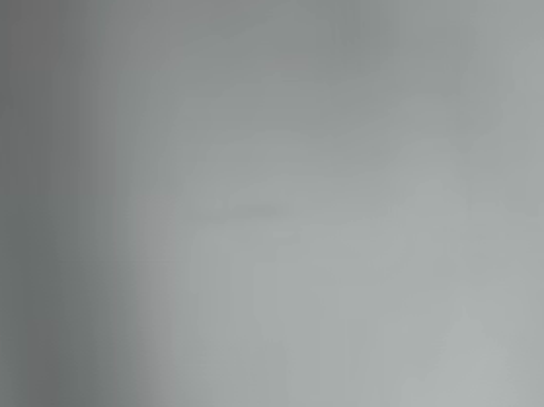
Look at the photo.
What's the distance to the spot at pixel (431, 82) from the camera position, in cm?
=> Around 29.0 centimetres
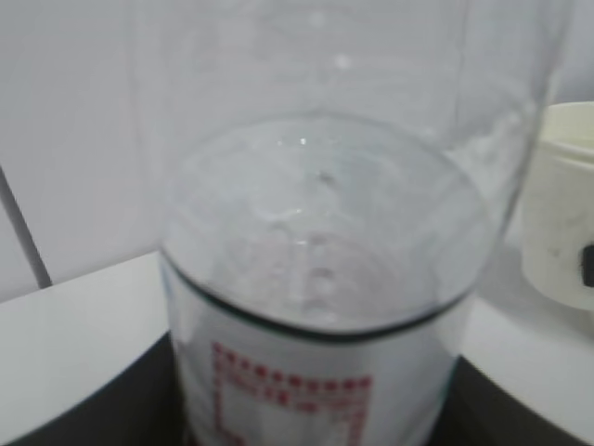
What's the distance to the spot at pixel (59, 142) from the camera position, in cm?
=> Around 30.2 centimetres
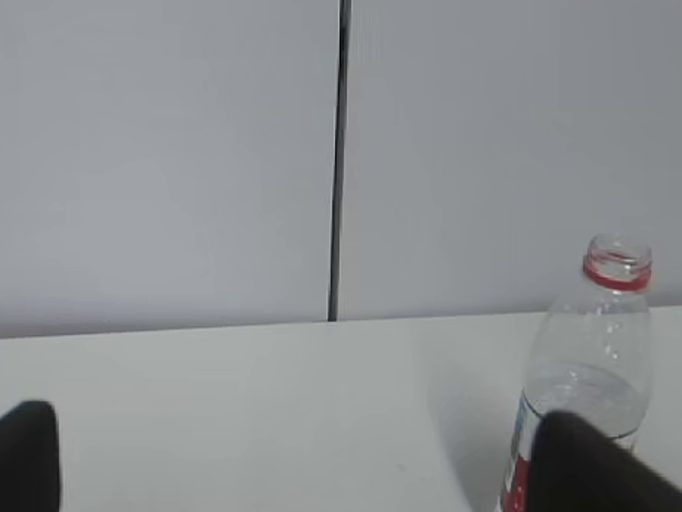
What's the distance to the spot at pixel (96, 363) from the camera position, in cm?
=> Around 59.8 centimetres
